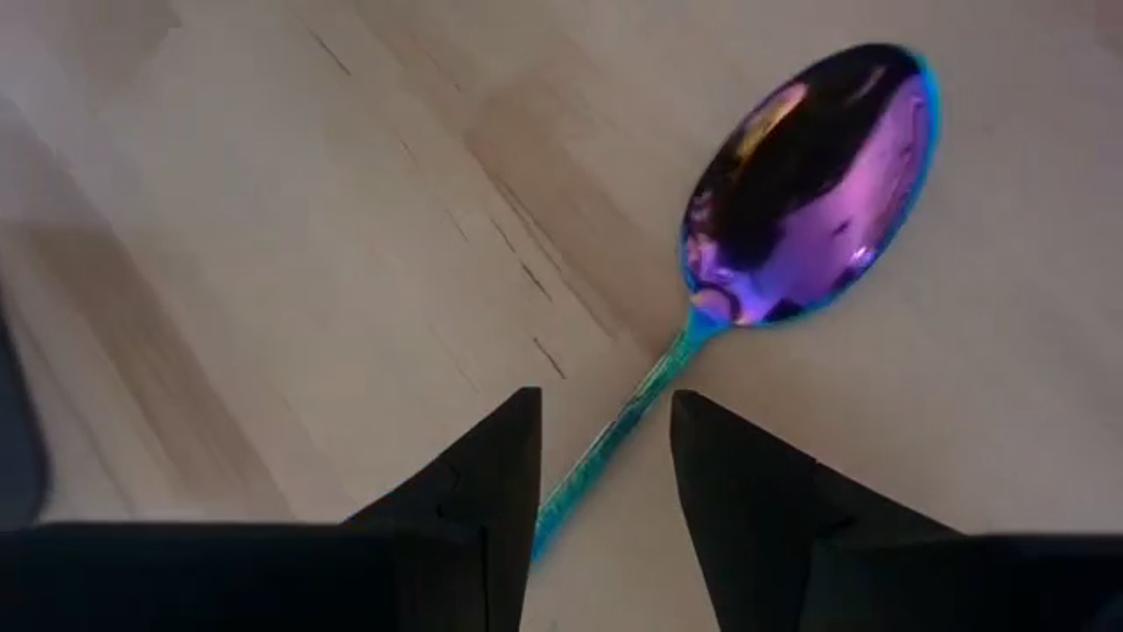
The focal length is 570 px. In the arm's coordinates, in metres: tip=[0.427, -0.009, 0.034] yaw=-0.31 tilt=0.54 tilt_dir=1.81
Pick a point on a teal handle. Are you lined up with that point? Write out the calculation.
Teal handle: pixel (704, 327)
Where the gripper would land: (647, 413)
Offset right in the image ≈ 0.014 m
Offset up in the image ≈ 0.020 m
Image right, in the arm's axes = (cos(yaw), sin(yaw)) = (cos(-0.31), sin(-0.31)) = (0.952, -0.305)
Image up, in the arm's axes = (-sin(yaw), cos(yaw)) = (0.305, 0.952)
Move = offset right × image right + offset up × image up = 0.014 × (0.952, -0.305) + 0.020 × (0.305, 0.952) = (0.019, 0.015) m
Goal = tip + move = (0.427, -0.009) + (0.019, 0.015) = (0.446, 0.006) m
Length of the move = √(0.019² + 0.015²) = 0.024 m
Lined up (within 0.02 m)? 0.024 ≥ 0.02, so no
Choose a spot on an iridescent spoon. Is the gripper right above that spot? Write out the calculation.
Iridescent spoon: pixel (813, 178)
Where the gripper would land: (647, 413)
Offset right in the image ≈ 0.039 m
Offset up in the image ≈ 0.047 m
Image right, in the arm's axes = (cos(yaw), sin(yaw)) = (cos(-0.31), sin(-0.31)) = (0.952, -0.305)
Image up, in the arm's axes = (-sin(yaw), cos(yaw)) = (0.305, 0.952)
Move = offset right × image right + offset up × image up = 0.039 × (0.952, -0.305) + 0.047 × (0.305, 0.952) = (0.051, 0.033) m
Goal = tip + move = (0.427, -0.009) + (0.051, 0.033) = (0.478, 0.024) m
Length of the move = √(0.051² + 0.033²) = 0.061 m
Lined up (within 0.02 m)? 0.061 ≥ 0.02, so no
